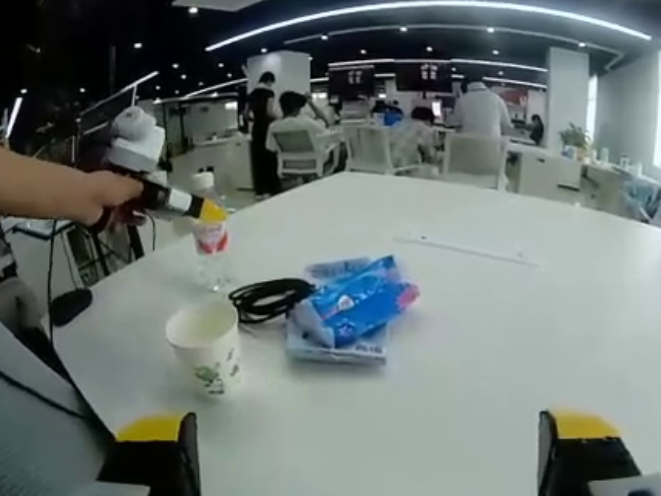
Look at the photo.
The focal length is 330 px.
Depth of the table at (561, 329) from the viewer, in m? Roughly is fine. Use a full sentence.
The distance between the lens and the table at (561, 329) is 0.33m.
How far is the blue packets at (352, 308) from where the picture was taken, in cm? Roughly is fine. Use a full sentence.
The camera is separated from the blue packets at (352, 308) by 35cm.
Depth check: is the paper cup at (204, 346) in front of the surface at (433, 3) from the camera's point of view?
yes
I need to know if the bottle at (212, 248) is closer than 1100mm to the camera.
yes
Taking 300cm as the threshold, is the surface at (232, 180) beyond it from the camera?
yes
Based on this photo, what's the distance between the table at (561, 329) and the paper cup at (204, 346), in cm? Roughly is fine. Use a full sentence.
The distance from the table at (561, 329) to the paper cup at (204, 346) is 41cm.
